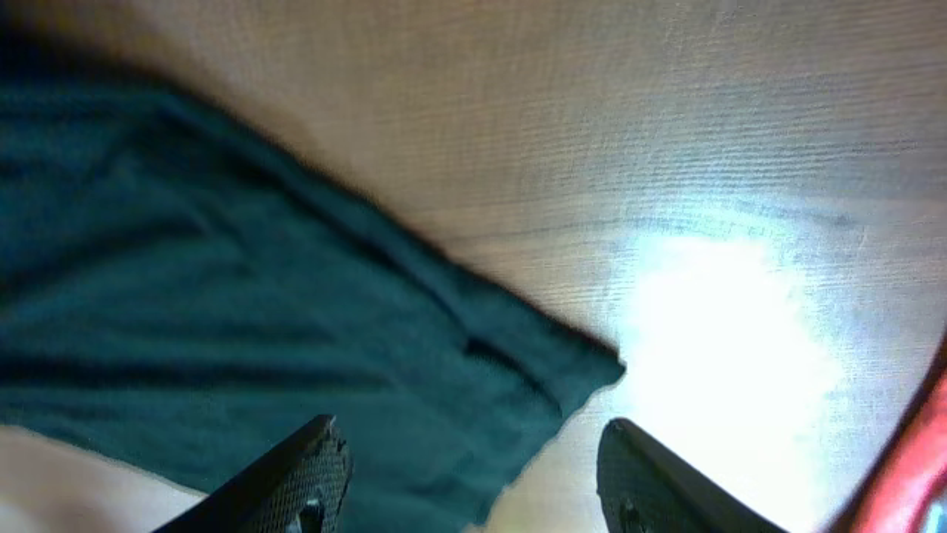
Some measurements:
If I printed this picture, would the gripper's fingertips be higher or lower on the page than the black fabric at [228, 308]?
The gripper's fingertips are lower in the picture.
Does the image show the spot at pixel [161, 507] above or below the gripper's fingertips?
In the image, the spot at pixel [161, 507] is below the gripper's fingertips.
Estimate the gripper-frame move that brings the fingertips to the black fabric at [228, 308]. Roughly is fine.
In the end effector's own frame, reaching the black fabric at [228, 308] takes a move of 12 cm to the left, 5 cm down and 14 cm forward.
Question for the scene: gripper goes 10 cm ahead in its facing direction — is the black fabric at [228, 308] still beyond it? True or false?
True.
